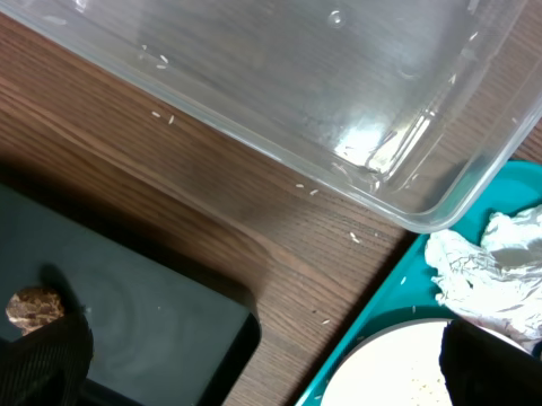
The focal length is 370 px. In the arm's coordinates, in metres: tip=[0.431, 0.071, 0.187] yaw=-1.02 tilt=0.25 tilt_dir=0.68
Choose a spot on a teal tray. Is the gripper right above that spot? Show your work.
Teal tray: pixel (526, 185)
Where the gripper would land: (273, 195)
Gap right in the image: about 0.184 m
Gap up in the image: about 0.014 m
Image right, in the arm's axes = (cos(yaw), sin(yaw)) = (cos(-1.02), sin(-1.02)) = (0.523, -0.852)
Image up, in the arm's axes = (-sin(yaw), cos(yaw)) = (0.852, 0.523)
Move = gap right * image right + gap up * image up = 0.184 * (0.523, -0.852) + 0.014 * (0.852, 0.523) = (0.108, -0.149) m
Goal = tip + move = (0.431, 0.071) + (0.108, -0.149) = (0.539, -0.078) m
Length of the move = sqrt(0.108^2 + (-0.149)^2) = 0.184 m
Lined up (within 0.02 m)? 0.184 >= 0.02, so no
